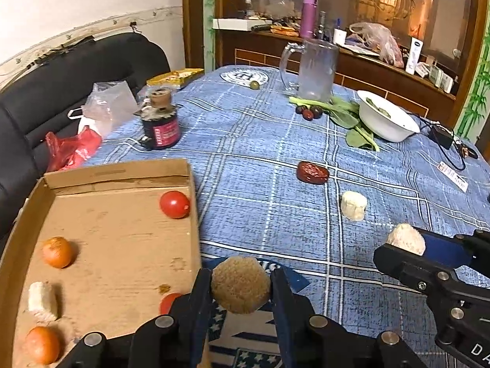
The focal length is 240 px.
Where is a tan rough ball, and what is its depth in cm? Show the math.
Pixel: (241, 285)
Edges: (240, 256), (240, 314)
Size in the image = 314 - 256 = 58 px
Physical size ≈ 2.8 cm
Distance from the camera = focal length · physical size / size in the image = 240 · 2.8 / 58 = 11.6 cm
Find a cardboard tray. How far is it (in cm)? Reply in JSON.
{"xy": [191, 211], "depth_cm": 23.1}
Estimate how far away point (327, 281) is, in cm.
21.6
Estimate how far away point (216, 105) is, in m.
0.438
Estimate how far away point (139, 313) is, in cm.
17.8
